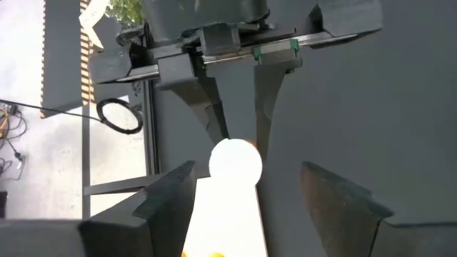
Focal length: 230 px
How far are the pincers' tips from the white cap? Use a full sentence.

The distance separating the white cap from the fingertips is 0.009 meters.

